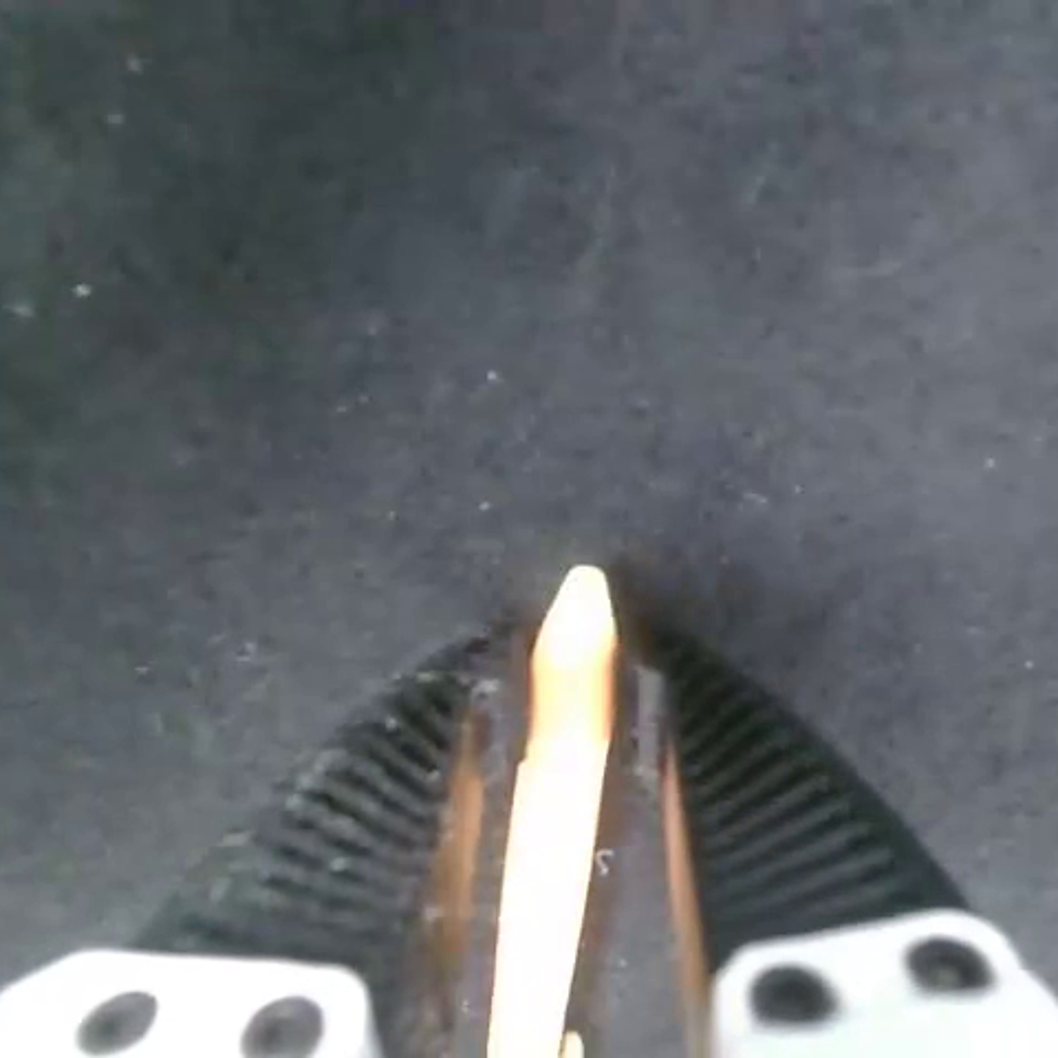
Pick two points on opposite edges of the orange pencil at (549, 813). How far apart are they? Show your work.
Actual size: about 1.1 cm
Edges: (513, 808), (598, 820)
Size in pixels = sqrt((598 - 513)^2 + (820 - 808)^2) = 86 px
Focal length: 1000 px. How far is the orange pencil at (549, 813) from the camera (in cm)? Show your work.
Depth = focal length * actual size / size in pixels = 1000 * 1.1 / 86 = 12.8 cm
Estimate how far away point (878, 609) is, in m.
0.116
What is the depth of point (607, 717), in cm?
12.2
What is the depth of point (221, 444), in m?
0.111
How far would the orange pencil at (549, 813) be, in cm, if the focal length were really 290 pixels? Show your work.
Depth = focal length * actual size / size in pixels = 290 * 1.1 / 86 = 3.7 cm
